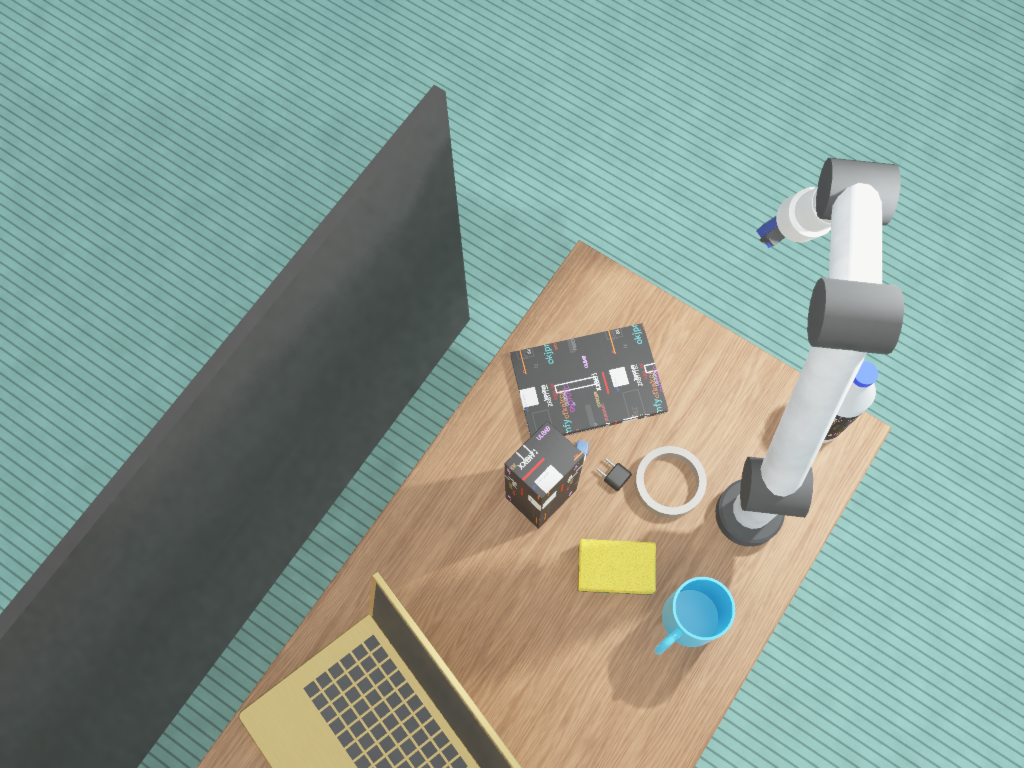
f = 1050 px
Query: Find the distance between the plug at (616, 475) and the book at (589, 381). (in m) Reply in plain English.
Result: The book at (589, 381) lies at a distance from the plug at (616, 475) of about 0.14 m.
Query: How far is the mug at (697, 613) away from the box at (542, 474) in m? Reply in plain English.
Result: The real-world distance between the mug at (697, 613) and the box at (542, 474) is approximately 0.31 m.
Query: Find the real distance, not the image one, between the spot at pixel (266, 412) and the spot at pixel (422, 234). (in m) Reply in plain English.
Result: The distance from the spot at pixel (266, 412) to the spot at pixel (422, 234) is 0.39 m.
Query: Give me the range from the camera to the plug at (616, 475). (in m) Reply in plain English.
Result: The plug at (616, 475) lies at roughly 1.43 m from the camera.
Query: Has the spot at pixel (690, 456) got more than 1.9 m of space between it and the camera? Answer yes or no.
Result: No
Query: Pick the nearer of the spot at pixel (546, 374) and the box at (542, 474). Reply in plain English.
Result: In the comparison between the spot at pixel (546, 374) and the box at (542, 474), the closer to the camera is the box at (542, 474).
